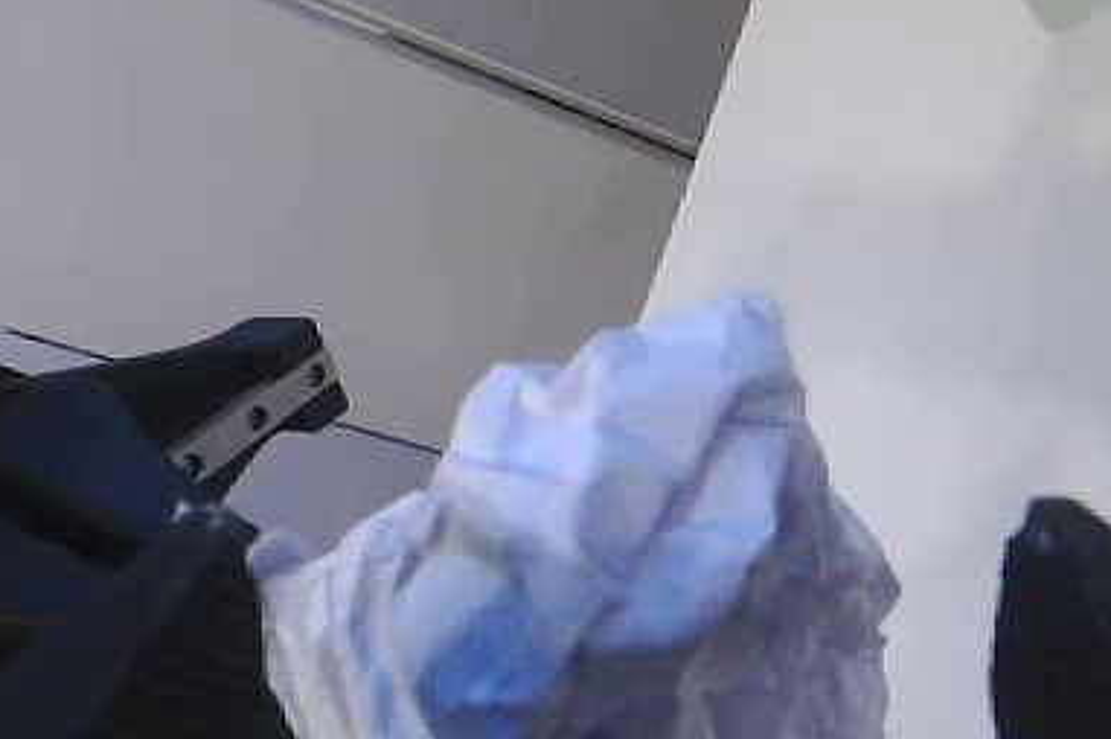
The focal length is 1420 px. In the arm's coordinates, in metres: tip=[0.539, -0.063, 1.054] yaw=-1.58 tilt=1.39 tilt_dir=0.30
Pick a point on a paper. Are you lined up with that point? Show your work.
Paper: pixel (626, 621)
Where the gripper would land if lowered straight down: (617, 550)
Gap right in the picture ≈ 0.000 m
Gap up in the picture ≈ -0.007 m
Picture right, in the arm's axes = (cos(yaw), sin(yaw)) = (cos(-1.58), sin(-1.58)) = (-0.009, -1.000)
Picture up, in the arm's axes = (-sin(yaw), cos(yaw)) = (1.000, -0.009)
Move = gap right × picture right + gap up × picture up = 0.000 × (-0.009, -1.000) + (-0.007) × (1.000, -0.009) = (-0.007, 0.000) m
New position = tip + move = (0.539, -0.063) + (-0.007, 0.000) = (0.532, -0.063) m
Distance to move = √((-0.007)² + 0.000²) = 0.007 m
Lined up (within 0.02 m)? 0.007 < 0.02, so yes
